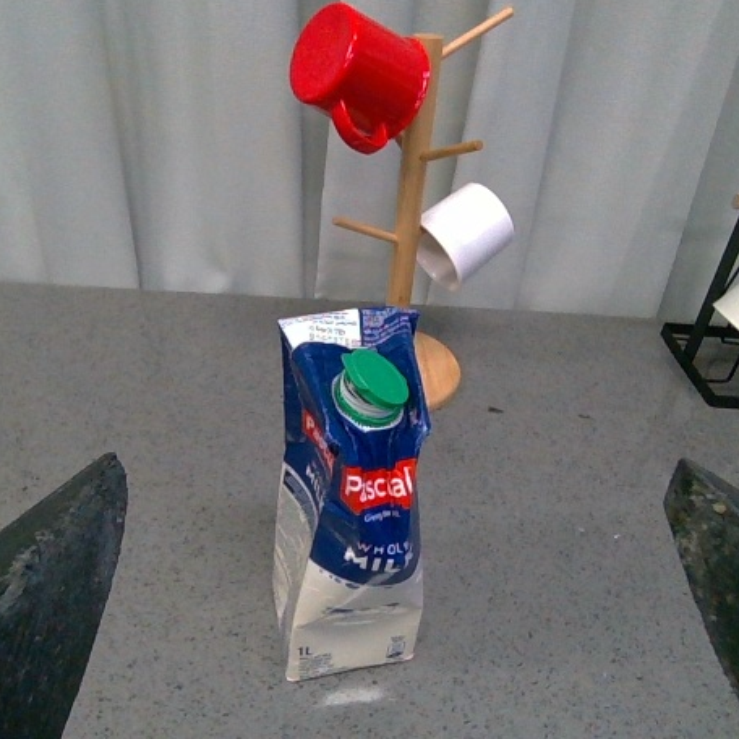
1. Robot, how far forward along the gripper's pointing direction is the red mug from your fingertips?
(A) 21.0 cm
(B) 36.0 cm
(B) 36.0 cm
